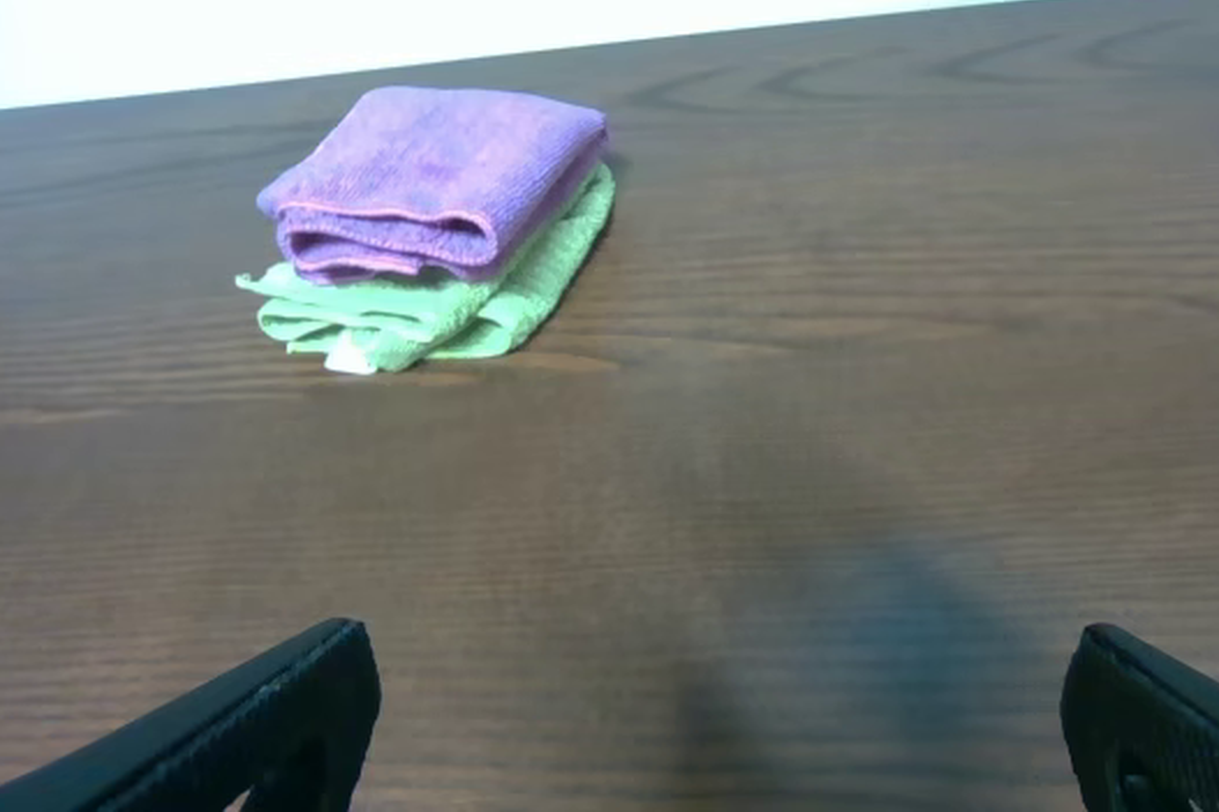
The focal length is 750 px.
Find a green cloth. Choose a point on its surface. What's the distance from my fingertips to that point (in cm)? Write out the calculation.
Where the fingertips would meet: at (705, 663), depth ≈ 9.5 cm
Green cloth: at (387, 322), depth ≈ 31.6 cm
Ahead = object depth - fingertip depth = 31.6 - 9.5 = 22.1 cm
Right of the fingertips ≈ -13.6 cm
Down from the fingertips ≈ -6.5 cm
Total distance = √(ahead² + right² + down²) = √(22.1² + (-13.6)² + (-6.5)²) = 26.8 cm
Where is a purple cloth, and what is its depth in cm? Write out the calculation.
Pixel: (442, 167)
Edge pixels: (271, 185), (579, 185)
Apparent size = 579 - 271 = 308 px
True size ≈ 13.2 cm
Depth = focal length · true size / apparent size = 750 · 13.2 / 308 = 32.1 cm
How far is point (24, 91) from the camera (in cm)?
56.9
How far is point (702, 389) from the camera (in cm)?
30.5
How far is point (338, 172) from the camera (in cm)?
31.7
